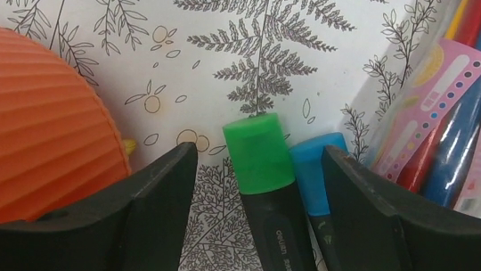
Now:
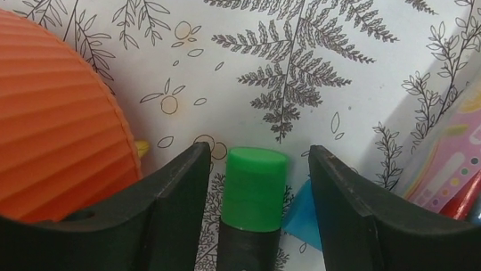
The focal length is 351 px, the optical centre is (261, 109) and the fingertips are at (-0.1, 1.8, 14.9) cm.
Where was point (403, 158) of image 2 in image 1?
[370, 135]
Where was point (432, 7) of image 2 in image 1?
out of view
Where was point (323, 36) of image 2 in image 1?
[288, 30]
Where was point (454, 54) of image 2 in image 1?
[407, 37]
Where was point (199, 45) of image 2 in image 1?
[175, 46]
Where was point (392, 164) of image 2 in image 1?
[361, 142]
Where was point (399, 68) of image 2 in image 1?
[359, 53]
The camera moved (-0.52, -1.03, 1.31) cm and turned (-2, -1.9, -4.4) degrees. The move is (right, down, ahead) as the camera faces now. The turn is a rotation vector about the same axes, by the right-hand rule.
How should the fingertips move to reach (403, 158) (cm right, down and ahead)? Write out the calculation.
Match in image 1: (370, 135)
Lens distortion: small
With the camera's turn undone = (370, 135) rotated by (2, 1.9, 4.4) degrees = (381, 132)
Parallax in y = 132 − 158 = -26 px
Pixels from centre = 132 − 109 = 23 px
Depth = (focal length × move down − pixels from centre × move ahead) ÷ parallax = (351 × (-1.03) − 23 × 1.31) ÷ (-26) = (-361.53 − 30.13) ÷ (-26) = -391.66 ÷ (-26) = 15.1 cm
Right of the camera = (x − centre x) × depth ÷ focal length = (403 − 261) × 15.1 ÷ 351 = 6.1 cm
Down from the camera = (y − centre y) × depth ÷ focal length = (158 − 109) × 15.1 ÷ 351 = 2.1 cm
Offset = (right, down, depth) − fingertips = (6.1, 2.1, 15.1) − (-0.1, 1.8, 14.9) = (6.2, 0.3, 0.2) cm
Between the fingers? no
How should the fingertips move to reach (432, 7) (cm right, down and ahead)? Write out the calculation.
Match in image 1: out of view, so can't triangulate
Estimated depth ≈ 14.2 cm
Right of the camera = (x − centre x) × depth ÷ focal length = (432 − 261) × 14.2 ÷ 351 = 6.9 cm
Down from the camera = (y − centre y) × depth ÷ focal length = (7 − 109) × 14.2 ÷ 351 = -4.1 cm
Offset = (right, down, depth) − fingertips = (6.9, -4.1, 14.2) − (-0.1, 1.8, 14.9) = (7.0, -5.9, -0.7) cm
Between the fingers? no
